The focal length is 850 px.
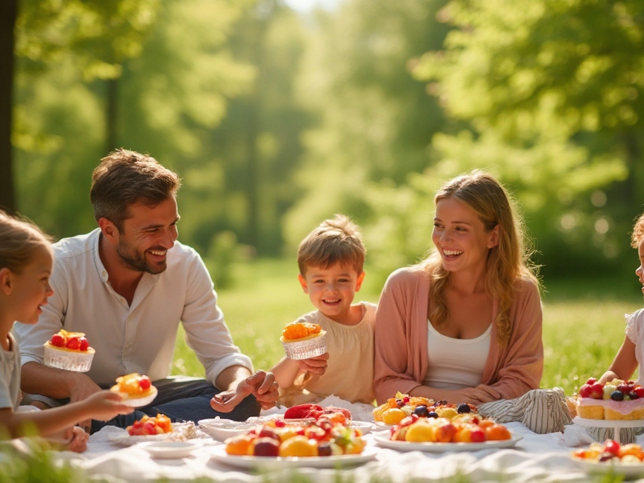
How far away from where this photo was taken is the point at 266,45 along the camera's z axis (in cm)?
4512

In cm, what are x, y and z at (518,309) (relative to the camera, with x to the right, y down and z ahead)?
(125, 43, 531)

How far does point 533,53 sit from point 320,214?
1876 centimetres

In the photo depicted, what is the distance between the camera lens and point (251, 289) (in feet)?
77.1

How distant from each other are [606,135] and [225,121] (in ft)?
97.6

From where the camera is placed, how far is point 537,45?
53.1 ft

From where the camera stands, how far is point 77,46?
1389 cm

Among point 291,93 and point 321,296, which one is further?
point 291,93

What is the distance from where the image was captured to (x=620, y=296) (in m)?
15.1

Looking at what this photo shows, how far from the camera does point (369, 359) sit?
5.68m

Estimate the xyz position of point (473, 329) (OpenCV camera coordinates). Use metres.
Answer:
(0.97, 0.56, 5.37)

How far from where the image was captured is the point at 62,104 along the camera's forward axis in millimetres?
28916

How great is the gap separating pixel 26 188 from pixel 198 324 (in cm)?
2834

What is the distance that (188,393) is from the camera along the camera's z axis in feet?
17.9

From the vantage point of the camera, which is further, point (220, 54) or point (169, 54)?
point (220, 54)

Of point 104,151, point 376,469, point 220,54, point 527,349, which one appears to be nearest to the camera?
point 376,469

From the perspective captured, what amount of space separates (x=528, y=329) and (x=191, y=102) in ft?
71.2

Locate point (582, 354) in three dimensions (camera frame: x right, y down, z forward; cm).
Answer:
(246, 107, 789)

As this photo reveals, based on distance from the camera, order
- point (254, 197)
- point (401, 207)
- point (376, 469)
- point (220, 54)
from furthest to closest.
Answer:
point (254, 197)
point (220, 54)
point (401, 207)
point (376, 469)

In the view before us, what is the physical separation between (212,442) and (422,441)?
1.08 m

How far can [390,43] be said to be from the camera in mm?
31813

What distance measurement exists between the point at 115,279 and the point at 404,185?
85.4 feet

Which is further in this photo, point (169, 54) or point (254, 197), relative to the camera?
point (254, 197)
